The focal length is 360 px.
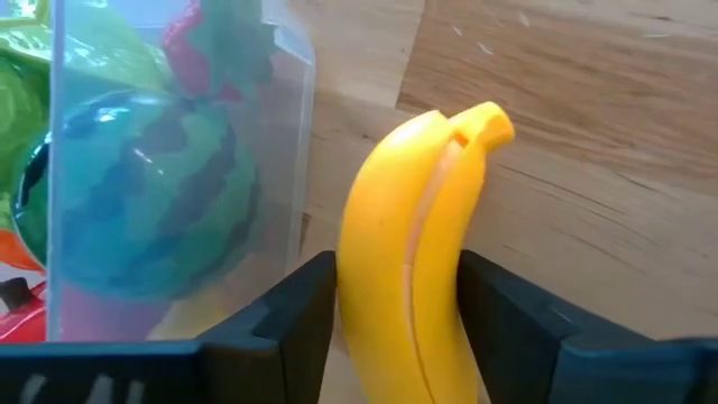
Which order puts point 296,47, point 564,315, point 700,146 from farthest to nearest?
point 296,47, point 700,146, point 564,315

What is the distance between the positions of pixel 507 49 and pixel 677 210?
5.8cm

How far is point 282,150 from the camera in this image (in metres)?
0.121

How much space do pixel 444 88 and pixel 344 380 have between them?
10.3 cm

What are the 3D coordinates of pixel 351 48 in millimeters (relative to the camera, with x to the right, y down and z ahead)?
(-4, -49, 116)

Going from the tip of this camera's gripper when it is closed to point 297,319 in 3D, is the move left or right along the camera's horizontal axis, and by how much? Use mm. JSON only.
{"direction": "left", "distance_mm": 22}

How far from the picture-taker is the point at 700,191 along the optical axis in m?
0.086

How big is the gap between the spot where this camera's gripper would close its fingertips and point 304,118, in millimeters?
57

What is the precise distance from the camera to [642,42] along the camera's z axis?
0.088m

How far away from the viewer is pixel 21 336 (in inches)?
5.22

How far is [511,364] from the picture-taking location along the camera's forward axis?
7.3cm

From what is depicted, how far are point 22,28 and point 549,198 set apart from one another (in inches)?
6.27

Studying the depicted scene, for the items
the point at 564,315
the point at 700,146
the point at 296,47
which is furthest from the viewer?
the point at 296,47

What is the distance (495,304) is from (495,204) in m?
0.034

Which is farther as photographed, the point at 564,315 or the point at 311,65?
the point at 311,65

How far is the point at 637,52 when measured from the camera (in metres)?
0.088

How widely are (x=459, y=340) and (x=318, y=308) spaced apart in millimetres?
39

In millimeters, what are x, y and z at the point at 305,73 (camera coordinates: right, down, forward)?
(-19, -43, 120)

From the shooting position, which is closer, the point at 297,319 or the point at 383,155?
the point at 297,319

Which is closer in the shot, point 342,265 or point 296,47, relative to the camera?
point 342,265

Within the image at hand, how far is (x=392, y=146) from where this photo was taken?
0.292ft

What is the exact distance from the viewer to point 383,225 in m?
0.086

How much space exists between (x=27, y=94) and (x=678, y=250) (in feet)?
0.590

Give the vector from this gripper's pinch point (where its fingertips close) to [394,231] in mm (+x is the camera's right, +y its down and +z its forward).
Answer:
(-3, -12, -23)

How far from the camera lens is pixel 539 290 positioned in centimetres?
7.6

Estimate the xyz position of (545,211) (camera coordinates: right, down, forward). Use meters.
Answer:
(0.050, 0.002, 0.099)
